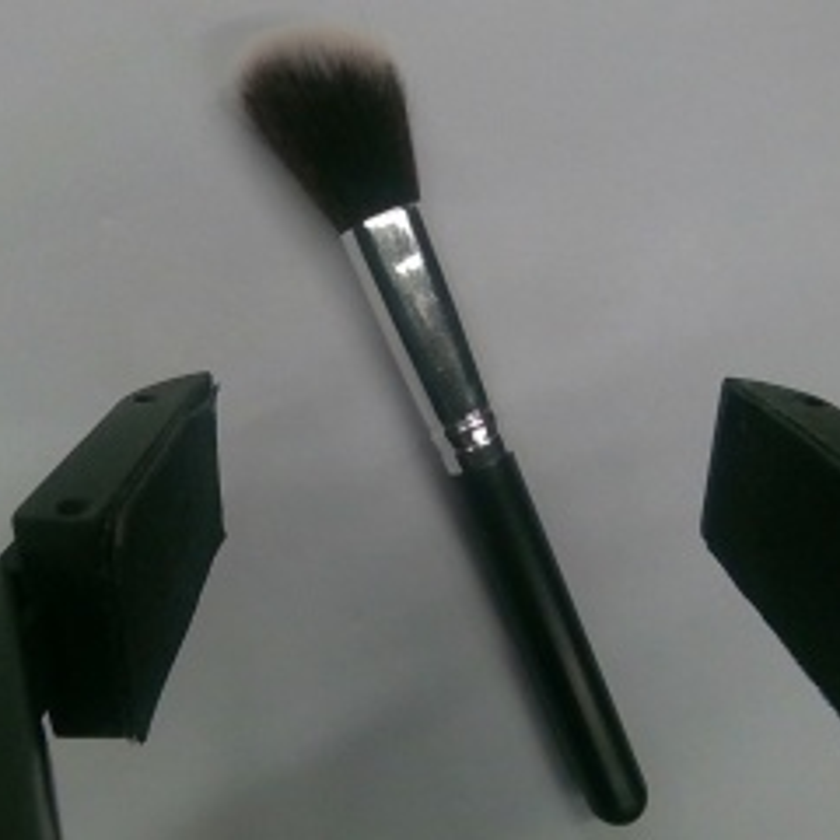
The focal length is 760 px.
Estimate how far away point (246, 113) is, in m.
0.133
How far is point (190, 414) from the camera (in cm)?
9.3
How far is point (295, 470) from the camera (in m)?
0.137
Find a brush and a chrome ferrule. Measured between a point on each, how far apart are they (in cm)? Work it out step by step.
Brush: pixel (320, 82), depth ≈ 12.2 cm
Chrome ferrule: pixel (390, 253), depth ≈ 13.0 cm
Difference across the image ≈ 2.8 cm
Depth difference = 13.0 - 12.2 = 0.8 cm
Distance = √(difference across the image² + depth difference²) = √(2.8² + 0.8²) = 2.9 cm
